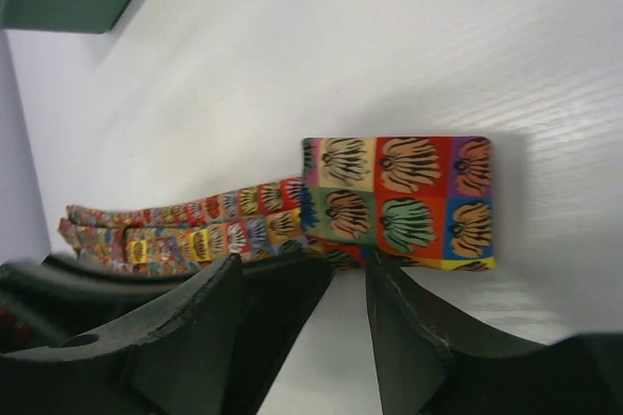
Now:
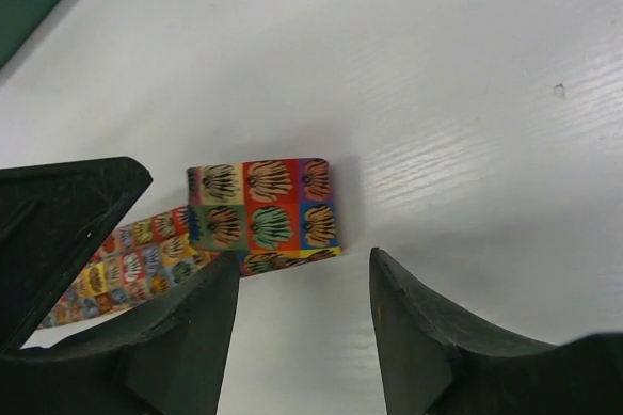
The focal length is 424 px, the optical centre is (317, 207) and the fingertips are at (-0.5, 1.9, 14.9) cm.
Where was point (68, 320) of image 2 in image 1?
[174, 278]
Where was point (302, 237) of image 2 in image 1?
[447, 243]
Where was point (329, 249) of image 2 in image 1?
[481, 260]
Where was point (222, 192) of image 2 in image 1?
[346, 173]
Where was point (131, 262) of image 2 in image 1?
[235, 234]
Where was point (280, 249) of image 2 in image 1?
[415, 254]
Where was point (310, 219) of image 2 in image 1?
[461, 220]
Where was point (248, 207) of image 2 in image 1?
[377, 196]
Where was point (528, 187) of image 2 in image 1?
out of view
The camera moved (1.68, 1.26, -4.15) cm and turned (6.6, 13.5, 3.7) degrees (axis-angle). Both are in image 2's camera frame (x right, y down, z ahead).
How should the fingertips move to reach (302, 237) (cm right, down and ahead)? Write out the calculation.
In image 1: (447, 243)
Lens distortion: small
Without the rotation = (447, 243) rotated by (-6.6, -13.5, -3.7) degrees = (348, 285)
Disparity in y = 285 - 237 = 48 px
Pixels from centre = 285 - 207 = 78 px
Depth = (focal length * move down - pixels from centre * move ahead) / disparity = (424 * 1.26 - 78 * (-4.15)) / 48 = (534.24 - (-323.7)) / 48 = 857.94 / 48 = 17.9 cm
Right of the camera = (x - centre x) * depth / focal length = (302 - 317) * 17.9 / 424 = -0.6 cm
Down from the camera = (y - centre y) * depth / focal length = (237 - 207) * 17.9 / 424 = 1.3 cm
From the fingertips = (right, down, depth) - fingertips = (-0.6, 1.3, 17.9) - (-0.5, 1.9, 14.9) = (-0.1, -0.6, 3.0) cm
Between the fingers? no
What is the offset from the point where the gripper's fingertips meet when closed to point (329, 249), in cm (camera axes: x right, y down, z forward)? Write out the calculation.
In image 1: (481, 260)
Lens distortion: small
Without the rotation = (481, 260) rotated by (-6.6, -13.5, -3.7) degrees = (380, 299)
Disparity in x = 380 - 329 = 51 px
Pixels from centre = 380 - 317 = 63 px
Depth = (focal length * move right - pixels from centre * move ahead) / disparity = (424 * 1.68 - 63 * (-4.15)) / 51 = (712.32 - (-261.45)) / 51 = 973.77 / 51 = 19.1 cm
Right of the camera = (x - centre x) * depth / focal length = (329 - 317) * 19.1 / 424 = 0.5 cm
Down from the camera = (y - centre y) * depth / focal length = (249 - 207) * 19.1 / 424 = 1.9 cm
From the fingertips = (right, down, depth) - fingertips = (0.5, 1.9, 19.1) - (-0.5, 1.9, 14.9) = (1.0, 0.0, 4.2) cm
Between the fingers? no
